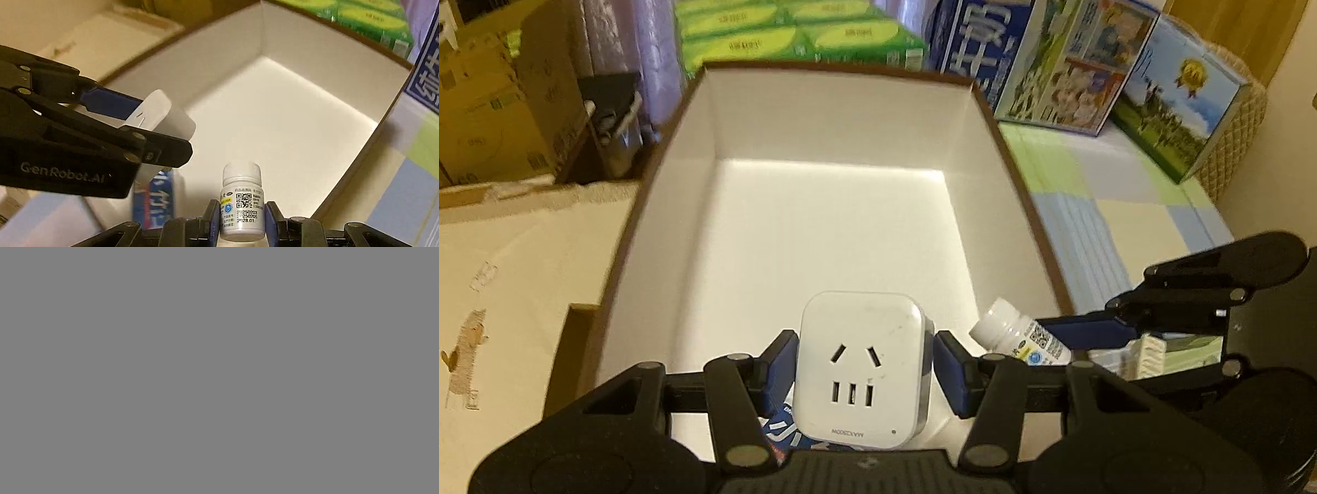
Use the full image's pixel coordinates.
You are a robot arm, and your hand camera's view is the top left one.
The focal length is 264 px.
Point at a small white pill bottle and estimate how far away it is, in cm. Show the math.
Location: (242, 203)
Endpoints: (242, 161), (242, 242)
Span in the image = 242 − 161 = 81 px
True span ≈ 4.4 cm
Distance from the camera = focal length × true span ÷ span in the image = 264 × 4.4 ÷ 81 = 14.3 cm
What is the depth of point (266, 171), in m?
0.314
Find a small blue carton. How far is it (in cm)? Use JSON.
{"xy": [155, 200], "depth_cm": 25.8}
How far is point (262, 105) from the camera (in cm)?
37.6
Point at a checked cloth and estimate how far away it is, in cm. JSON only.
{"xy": [429, 182], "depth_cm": 29.2}
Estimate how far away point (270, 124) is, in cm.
35.5
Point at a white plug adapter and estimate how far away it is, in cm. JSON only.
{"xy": [160, 116], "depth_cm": 15.2}
